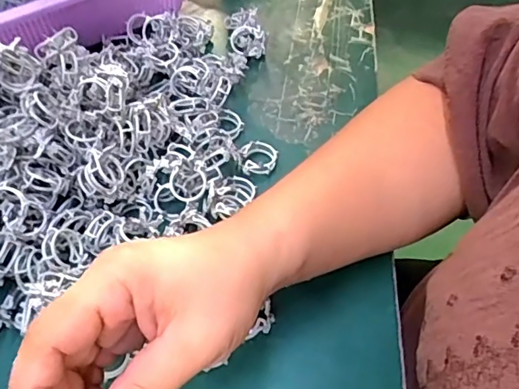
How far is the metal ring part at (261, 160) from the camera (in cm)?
36.3
